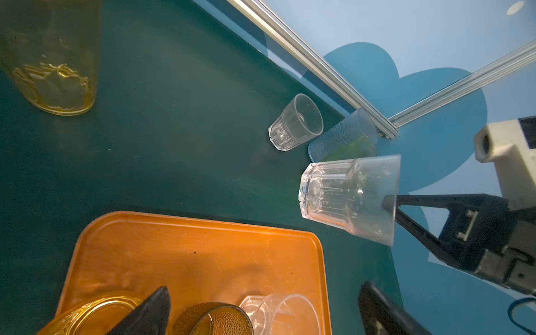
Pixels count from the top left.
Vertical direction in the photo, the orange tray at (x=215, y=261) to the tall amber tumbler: up.
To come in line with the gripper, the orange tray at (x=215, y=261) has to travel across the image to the right.
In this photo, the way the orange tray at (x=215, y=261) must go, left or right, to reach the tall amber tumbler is left.
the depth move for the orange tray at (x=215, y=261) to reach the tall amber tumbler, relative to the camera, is closer
